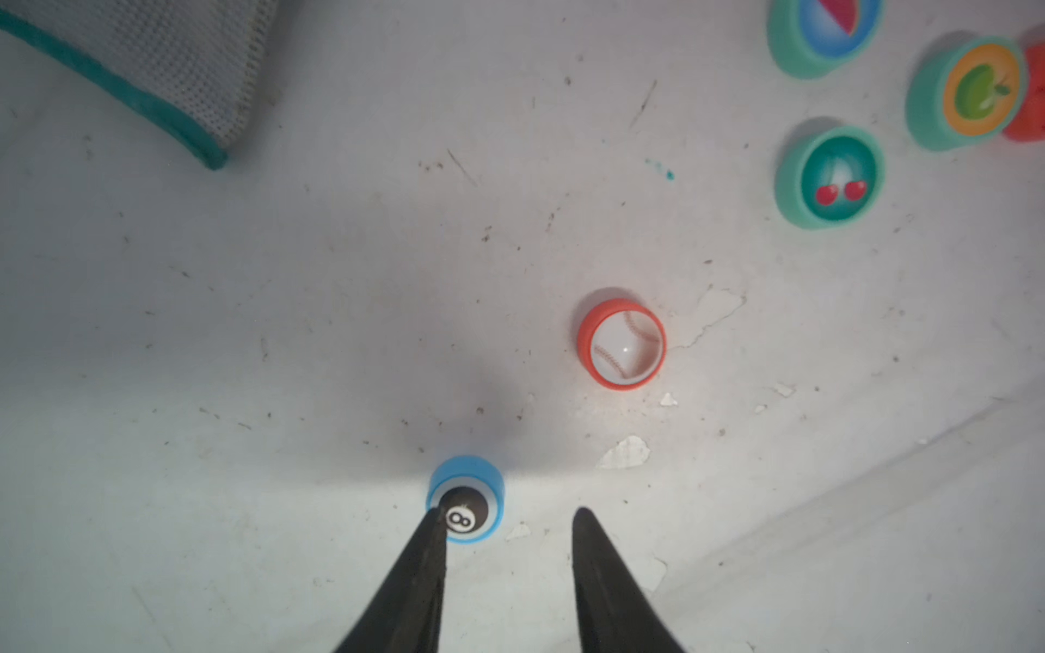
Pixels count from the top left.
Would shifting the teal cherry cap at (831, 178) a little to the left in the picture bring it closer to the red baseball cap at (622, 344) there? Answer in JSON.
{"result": "yes"}

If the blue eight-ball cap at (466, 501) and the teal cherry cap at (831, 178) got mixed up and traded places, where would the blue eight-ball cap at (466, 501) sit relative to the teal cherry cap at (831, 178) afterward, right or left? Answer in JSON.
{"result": "right"}

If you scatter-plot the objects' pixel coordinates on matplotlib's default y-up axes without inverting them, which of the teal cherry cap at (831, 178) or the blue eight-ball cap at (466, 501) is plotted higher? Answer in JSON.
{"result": "the blue eight-ball cap"}

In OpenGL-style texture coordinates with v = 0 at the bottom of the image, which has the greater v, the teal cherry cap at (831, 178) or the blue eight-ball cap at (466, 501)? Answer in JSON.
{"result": "the teal cherry cap"}

